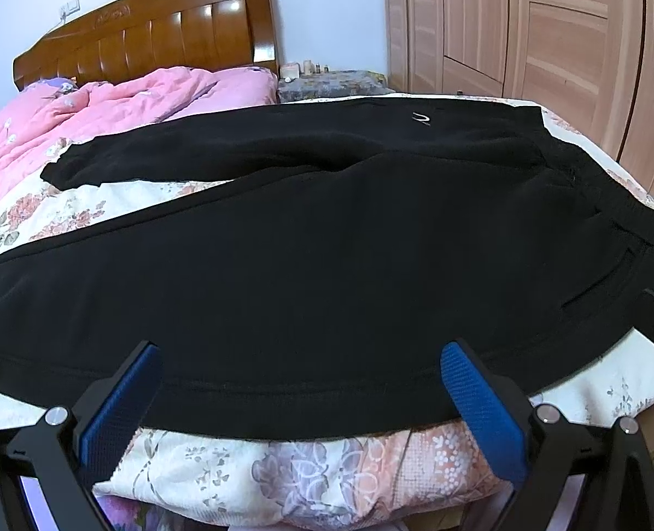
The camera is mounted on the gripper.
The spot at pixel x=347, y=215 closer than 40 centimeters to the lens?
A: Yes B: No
A
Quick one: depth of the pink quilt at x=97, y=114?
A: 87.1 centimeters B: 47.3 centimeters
A
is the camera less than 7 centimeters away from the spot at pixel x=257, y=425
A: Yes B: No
B
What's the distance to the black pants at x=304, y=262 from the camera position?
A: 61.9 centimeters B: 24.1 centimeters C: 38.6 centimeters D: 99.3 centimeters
B
